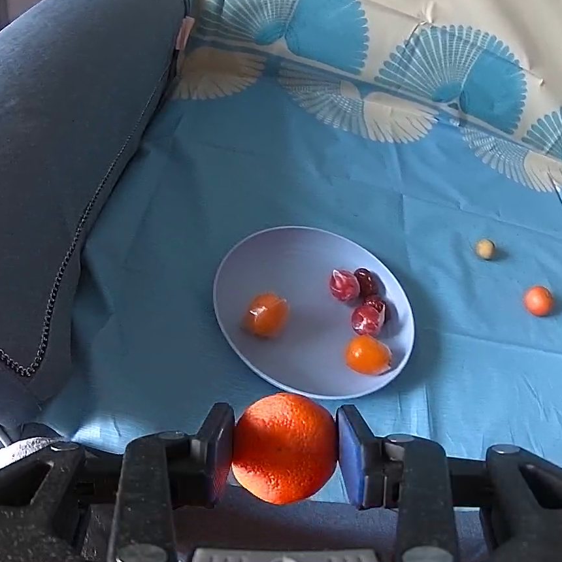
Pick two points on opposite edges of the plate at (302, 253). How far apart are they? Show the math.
Real span: about 19.8 cm
Opposite edges: (213, 280), (413, 346)
Span in the image = sqrt((413 - 213)^2 + (346 - 280)^2) = 211 px
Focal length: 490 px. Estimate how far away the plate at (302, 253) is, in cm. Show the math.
Distance from the camera = focal length * real span / span in the image = 490 * 19.8 / 211 = 46.0 cm
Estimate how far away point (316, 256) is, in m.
0.507
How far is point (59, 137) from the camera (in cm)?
37.3
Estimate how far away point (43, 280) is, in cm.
34.7
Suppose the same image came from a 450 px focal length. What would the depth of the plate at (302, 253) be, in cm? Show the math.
Distance from the camera = focal length * real span / span in the image = 450 * 19.8 / 211 = 42.2 cm
